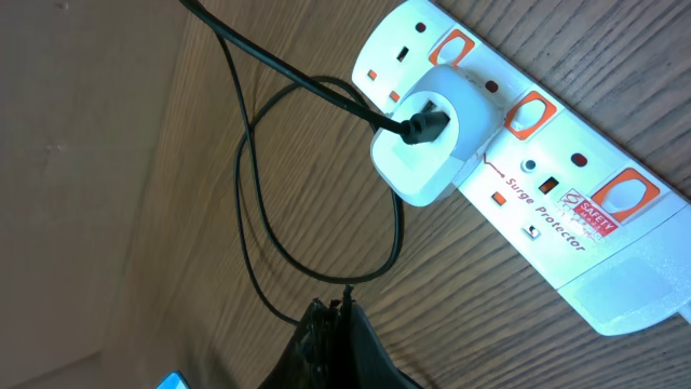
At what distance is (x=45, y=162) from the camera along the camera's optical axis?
17.63 inches

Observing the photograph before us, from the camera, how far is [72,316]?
0.77 metres

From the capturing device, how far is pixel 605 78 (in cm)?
16.9

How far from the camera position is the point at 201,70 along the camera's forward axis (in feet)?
1.33

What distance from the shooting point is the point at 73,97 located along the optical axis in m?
0.41

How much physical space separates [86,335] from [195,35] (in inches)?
33.94

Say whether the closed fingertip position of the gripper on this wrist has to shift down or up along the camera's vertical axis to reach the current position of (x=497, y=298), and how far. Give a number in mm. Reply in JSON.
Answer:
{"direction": "down", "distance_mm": 32}

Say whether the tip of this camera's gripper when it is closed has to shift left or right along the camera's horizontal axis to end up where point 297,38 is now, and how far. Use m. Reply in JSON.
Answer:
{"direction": "left", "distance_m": 0.038}

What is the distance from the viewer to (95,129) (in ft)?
1.48

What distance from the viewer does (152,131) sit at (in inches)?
19.89

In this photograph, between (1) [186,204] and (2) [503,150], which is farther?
(1) [186,204]

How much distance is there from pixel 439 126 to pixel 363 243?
149 mm

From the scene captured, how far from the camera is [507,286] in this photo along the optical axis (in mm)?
216

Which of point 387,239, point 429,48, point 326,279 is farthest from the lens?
point 326,279

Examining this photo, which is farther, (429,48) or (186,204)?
(186,204)

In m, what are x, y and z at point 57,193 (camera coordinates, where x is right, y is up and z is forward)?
(-0.407, -0.002, 0.495)

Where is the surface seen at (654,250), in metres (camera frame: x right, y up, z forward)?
(0.133, -0.024, 0.147)

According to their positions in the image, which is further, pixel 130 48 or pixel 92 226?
pixel 92 226

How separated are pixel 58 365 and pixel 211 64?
3.312 ft

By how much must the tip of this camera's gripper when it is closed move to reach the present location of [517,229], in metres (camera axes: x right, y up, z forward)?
(0.092, 0.016, 0.088)

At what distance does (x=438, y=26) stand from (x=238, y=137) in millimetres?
250

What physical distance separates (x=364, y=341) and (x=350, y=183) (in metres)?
0.22

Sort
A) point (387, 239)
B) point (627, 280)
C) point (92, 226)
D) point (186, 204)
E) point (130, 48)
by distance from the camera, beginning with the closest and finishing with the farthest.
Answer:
point (627, 280), point (387, 239), point (130, 48), point (186, 204), point (92, 226)

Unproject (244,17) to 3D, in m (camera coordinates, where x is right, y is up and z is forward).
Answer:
(-0.095, 0.170, 0.338)

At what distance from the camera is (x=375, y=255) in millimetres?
280

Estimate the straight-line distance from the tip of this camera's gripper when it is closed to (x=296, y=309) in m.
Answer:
0.28

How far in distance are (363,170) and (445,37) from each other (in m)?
0.11
